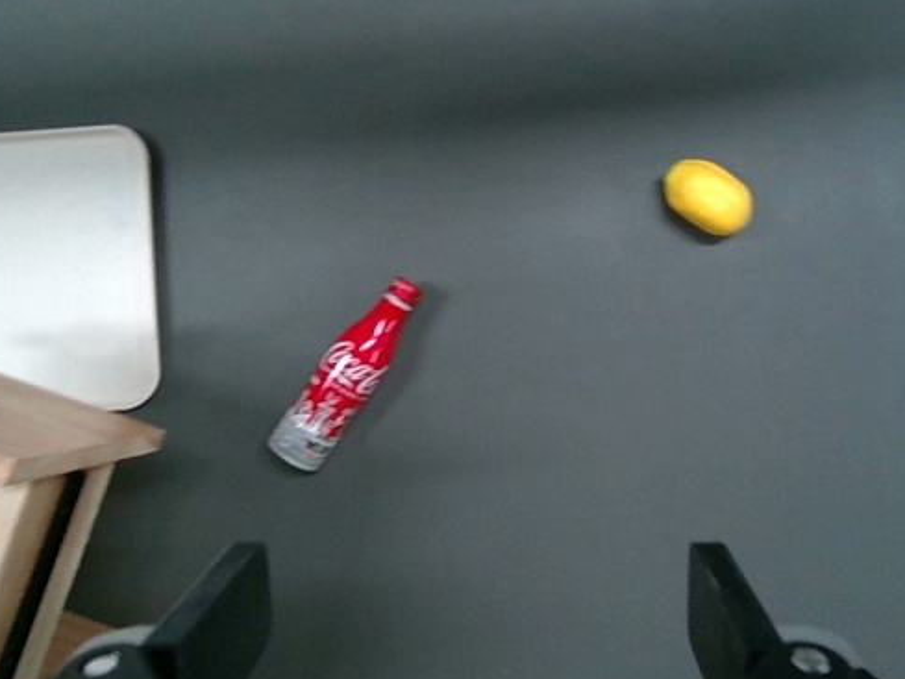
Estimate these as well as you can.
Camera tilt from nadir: 6 deg
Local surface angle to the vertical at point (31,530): 13 deg
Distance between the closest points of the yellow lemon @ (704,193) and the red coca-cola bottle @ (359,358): 9 in
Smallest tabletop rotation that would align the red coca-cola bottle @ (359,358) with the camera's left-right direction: 55 deg
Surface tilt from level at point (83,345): 0 deg
